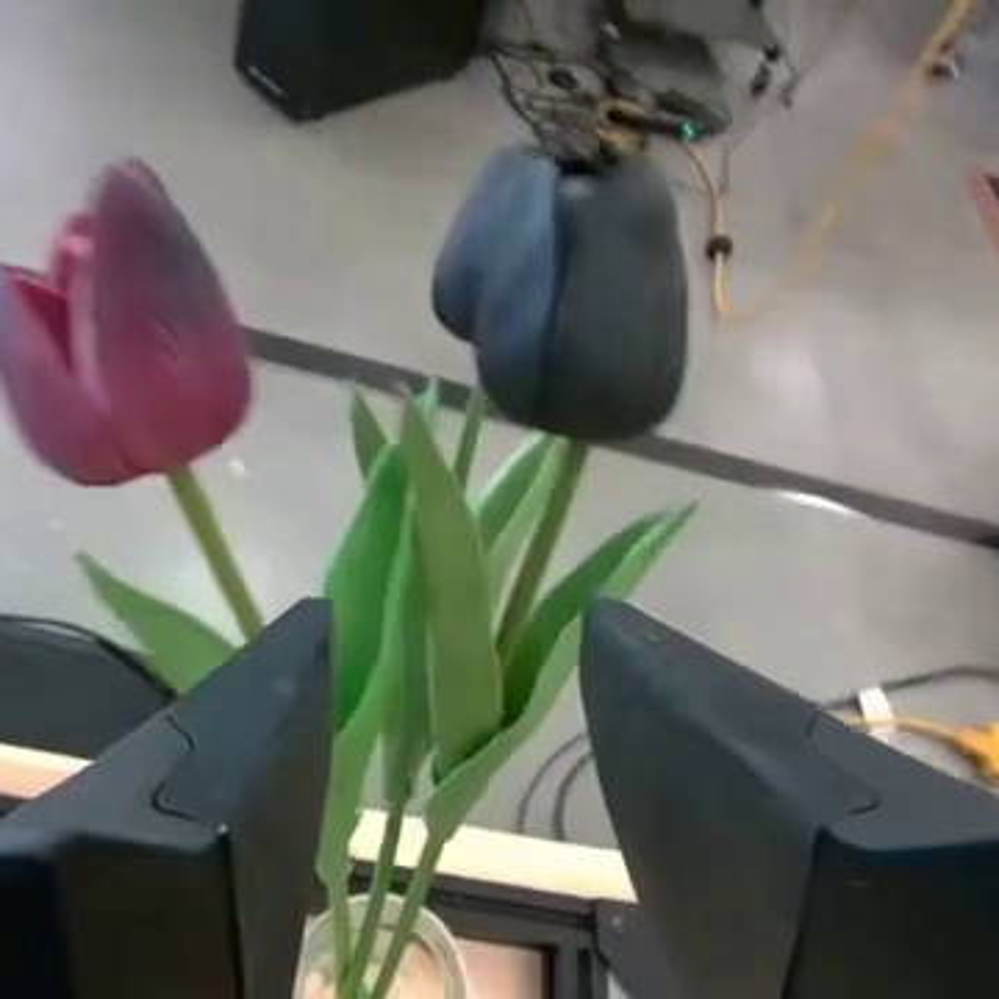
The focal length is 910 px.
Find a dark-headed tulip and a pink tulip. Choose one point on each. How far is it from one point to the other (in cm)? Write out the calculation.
Dark-headed tulip: pixel (561, 278), depth ≈ 13.8 cm
Pink tulip: pixel (112, 334), depth ≈ 13.1 cm
Offset across the image ≈ 6.7 cm
Depth offset = 13.8 - 13.1 = 0.7 cm
Distance = sqrt(offset across the image^2 + depth offset^2) = sqrt(6.7^2 + 0.7^2) = 6.7 cm
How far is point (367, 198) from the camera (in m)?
1.979
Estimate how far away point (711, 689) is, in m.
0.080
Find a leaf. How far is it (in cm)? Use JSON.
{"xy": [450, 556], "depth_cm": 16.9}
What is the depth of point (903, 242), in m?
2.408
